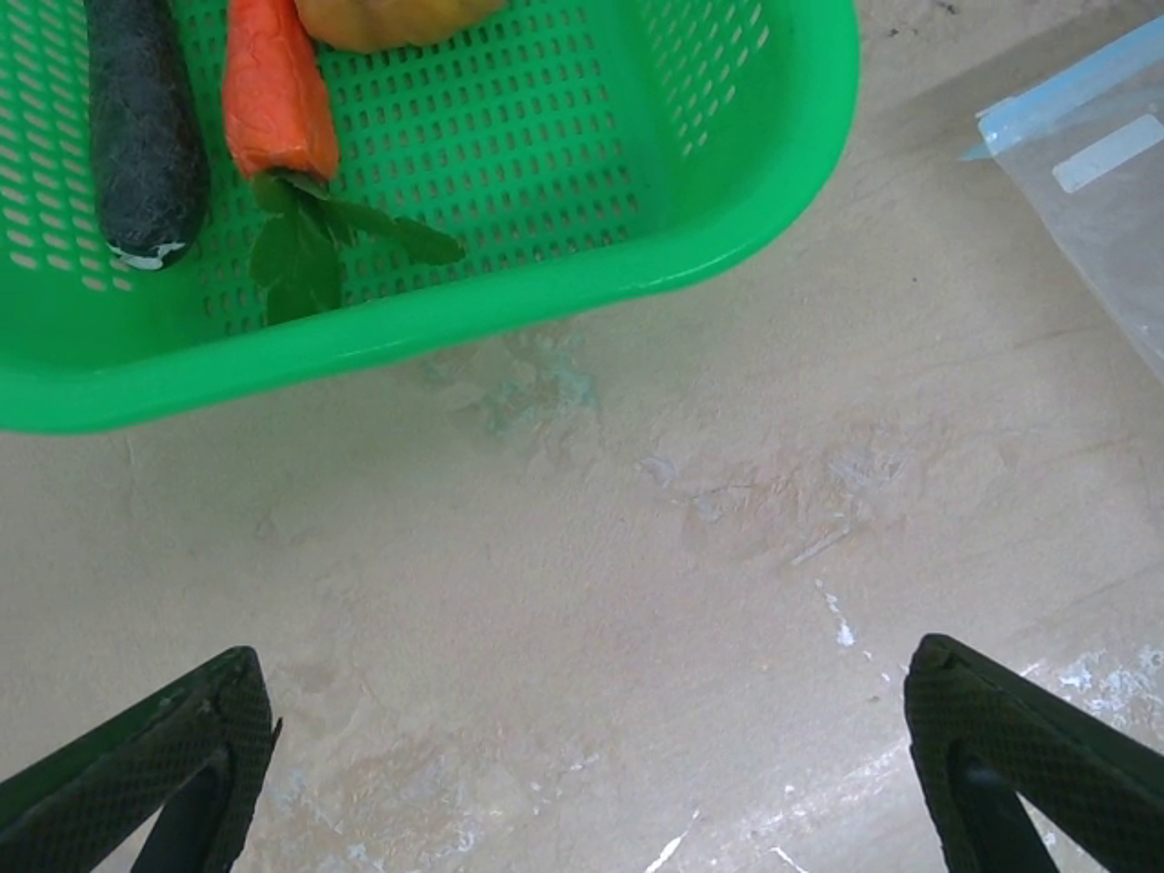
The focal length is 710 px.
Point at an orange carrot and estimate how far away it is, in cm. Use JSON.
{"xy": [277, 110], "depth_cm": 23.8}
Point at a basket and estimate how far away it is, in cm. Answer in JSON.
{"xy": [612, 150], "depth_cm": 27.2}
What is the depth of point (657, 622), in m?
0.250
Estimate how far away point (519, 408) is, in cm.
26.2
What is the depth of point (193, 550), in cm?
25.7
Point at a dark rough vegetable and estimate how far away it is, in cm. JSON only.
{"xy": [148, 153], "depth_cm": 23.4}
